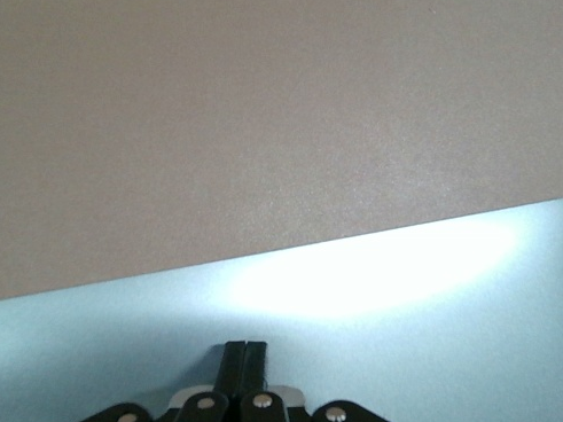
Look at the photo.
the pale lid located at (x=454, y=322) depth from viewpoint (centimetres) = 19
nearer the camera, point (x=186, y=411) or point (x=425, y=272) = point (x=186, y=411)
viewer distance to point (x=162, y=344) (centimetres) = 17
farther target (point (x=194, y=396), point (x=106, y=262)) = point (x=106, y=262)
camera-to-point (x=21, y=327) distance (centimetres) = 16
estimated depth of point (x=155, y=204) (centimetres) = 18
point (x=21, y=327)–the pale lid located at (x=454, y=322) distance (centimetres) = 17
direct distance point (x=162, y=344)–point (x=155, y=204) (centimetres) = 6
